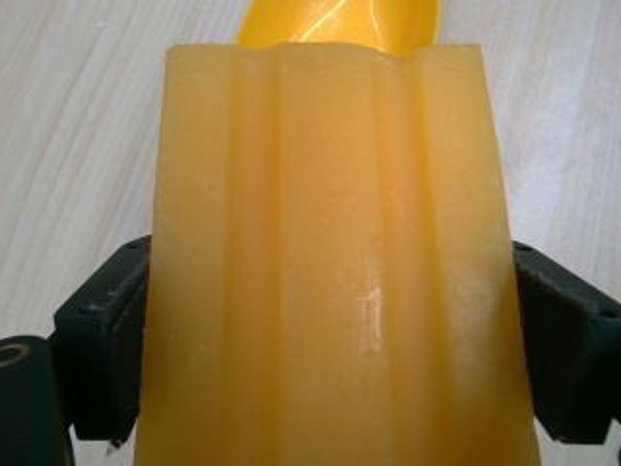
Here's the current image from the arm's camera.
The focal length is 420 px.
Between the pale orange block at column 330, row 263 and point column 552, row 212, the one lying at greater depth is point column 552, row 212.
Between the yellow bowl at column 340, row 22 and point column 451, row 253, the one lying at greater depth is the yellow bowl at column 340, row 22.
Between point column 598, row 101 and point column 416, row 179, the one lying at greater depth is point column 598, row 101.
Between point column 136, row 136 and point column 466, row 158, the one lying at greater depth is point column 136, row 136.
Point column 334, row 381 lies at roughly 7.3 cm from the camera.
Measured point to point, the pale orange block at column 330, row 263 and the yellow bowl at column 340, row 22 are 17.8 cm apart.
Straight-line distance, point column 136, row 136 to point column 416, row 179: 18.9 cm.
